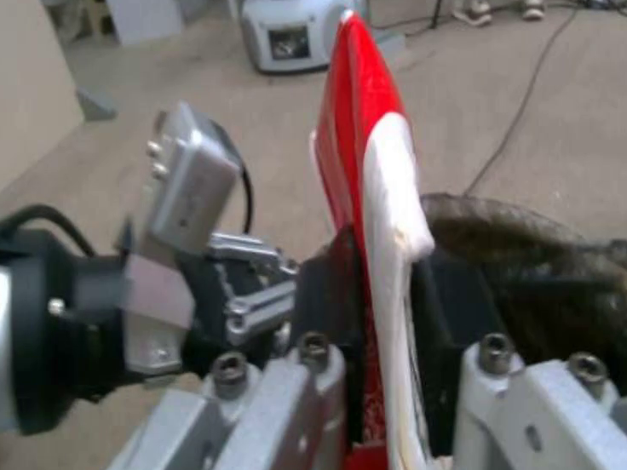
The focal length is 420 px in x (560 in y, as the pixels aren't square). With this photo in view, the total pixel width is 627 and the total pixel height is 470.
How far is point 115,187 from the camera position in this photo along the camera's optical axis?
144.1cm

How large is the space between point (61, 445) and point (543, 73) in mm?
1575

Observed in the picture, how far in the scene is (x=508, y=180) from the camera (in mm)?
1059

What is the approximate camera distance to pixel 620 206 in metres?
0.912

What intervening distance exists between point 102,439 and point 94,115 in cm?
136.3

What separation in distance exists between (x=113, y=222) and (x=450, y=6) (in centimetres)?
166.1

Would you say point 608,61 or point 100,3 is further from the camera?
point 100,3

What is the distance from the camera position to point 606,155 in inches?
41.17

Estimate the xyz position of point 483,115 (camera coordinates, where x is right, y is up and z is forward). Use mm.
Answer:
(544, 286, 1295)

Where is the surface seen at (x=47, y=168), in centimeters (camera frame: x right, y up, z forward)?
(-98.7, 18.6, 164.7)

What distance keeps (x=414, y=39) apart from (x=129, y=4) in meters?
1.608

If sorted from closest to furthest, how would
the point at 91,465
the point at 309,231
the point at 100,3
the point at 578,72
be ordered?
the point at 91,465 → the point at 309,231 → the point at 578,72 → the point at 100,3

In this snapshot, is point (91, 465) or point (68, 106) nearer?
point (91, 465)

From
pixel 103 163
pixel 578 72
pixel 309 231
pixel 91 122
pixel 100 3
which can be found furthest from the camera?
pixel 100 3

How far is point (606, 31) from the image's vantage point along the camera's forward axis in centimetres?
153.6

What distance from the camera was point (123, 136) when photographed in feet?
5.630

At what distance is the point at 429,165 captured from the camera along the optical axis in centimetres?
116.6

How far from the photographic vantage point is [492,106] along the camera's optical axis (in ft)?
4.349

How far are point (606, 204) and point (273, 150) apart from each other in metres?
0.958

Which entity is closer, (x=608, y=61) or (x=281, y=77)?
(x=608, y=61)

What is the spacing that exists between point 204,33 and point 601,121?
2.043m

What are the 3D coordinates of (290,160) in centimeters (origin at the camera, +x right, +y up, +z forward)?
(-6.5, 17.6, 133.0)

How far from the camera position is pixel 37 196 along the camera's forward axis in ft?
4.937
